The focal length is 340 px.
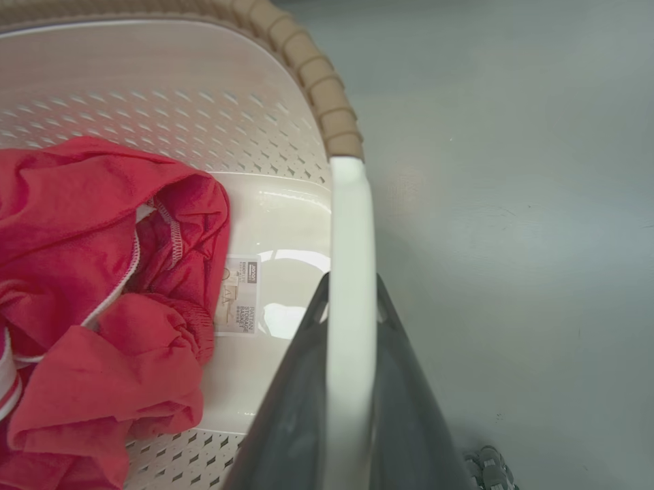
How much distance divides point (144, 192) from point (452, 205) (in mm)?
243

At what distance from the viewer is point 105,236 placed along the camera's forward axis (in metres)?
0.194

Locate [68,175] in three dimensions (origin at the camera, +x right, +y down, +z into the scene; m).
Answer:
(-0.131, -0.035, 0.187)

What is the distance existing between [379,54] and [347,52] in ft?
0.100

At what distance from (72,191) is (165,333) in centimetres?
8.6

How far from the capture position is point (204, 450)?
0.206 meters

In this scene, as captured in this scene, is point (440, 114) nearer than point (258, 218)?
No

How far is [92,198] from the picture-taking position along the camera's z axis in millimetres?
190

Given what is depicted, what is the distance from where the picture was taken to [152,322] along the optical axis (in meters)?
0.187

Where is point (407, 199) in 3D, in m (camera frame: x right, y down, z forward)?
(0.076, -0.043, 0.318)

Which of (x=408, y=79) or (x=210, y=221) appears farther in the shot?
(x=408, y=79)

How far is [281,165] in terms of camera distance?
0.208m

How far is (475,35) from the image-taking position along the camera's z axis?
307 millimetres

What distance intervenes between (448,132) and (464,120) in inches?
0.69

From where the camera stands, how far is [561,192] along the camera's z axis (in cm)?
28.5

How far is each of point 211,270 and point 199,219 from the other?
0.109 feet

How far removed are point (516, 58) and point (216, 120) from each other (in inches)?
10.61

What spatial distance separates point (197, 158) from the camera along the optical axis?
0.725 feet

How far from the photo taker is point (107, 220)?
19.1 cm

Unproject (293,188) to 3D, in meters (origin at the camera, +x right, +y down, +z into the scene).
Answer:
(-0.021, -0.036, 0.222)
